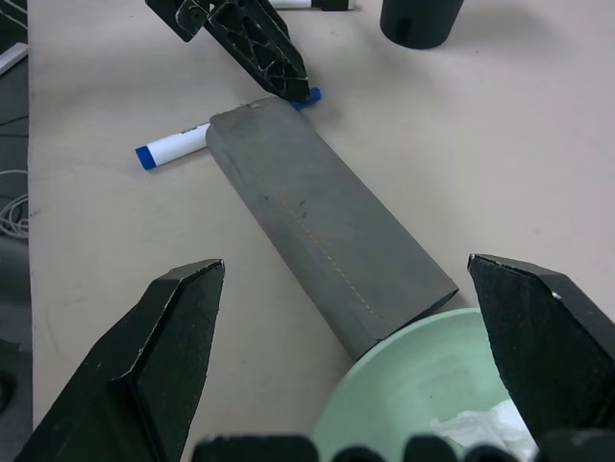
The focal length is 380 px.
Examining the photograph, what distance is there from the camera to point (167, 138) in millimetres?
198

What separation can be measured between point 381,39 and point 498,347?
234mm

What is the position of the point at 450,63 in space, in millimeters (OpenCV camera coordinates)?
(98, -112, 249)

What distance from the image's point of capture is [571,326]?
0.06 metres

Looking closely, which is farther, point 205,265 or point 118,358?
point 205,265

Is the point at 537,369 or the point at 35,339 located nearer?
the point at 537,369

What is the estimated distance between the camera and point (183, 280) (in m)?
0.07

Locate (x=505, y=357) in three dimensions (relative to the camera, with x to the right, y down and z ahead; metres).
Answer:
(0.043, 0.027, 0.079)

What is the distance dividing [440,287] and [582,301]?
0.07 meters

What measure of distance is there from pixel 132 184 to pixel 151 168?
13 millimetres

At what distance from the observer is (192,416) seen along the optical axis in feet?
0.24

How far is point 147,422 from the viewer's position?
5.8cm

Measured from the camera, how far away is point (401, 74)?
0.24 m

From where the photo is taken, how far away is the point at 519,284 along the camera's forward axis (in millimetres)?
74

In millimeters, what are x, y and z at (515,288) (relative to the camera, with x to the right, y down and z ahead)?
(43, 11, 75)

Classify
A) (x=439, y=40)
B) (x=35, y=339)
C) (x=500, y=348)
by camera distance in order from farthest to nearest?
(x=439, y=40), (x=35, y=339), (x=500, y=348)

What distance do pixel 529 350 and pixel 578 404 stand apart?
0.038 ft

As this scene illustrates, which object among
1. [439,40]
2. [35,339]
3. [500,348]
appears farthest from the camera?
[439,40]

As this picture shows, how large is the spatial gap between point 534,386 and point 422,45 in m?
0.24

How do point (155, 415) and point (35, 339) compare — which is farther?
point (35, 339)

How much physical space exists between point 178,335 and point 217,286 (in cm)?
2.7

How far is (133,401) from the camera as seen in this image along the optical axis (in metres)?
0.06

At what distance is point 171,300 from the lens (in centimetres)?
6.7
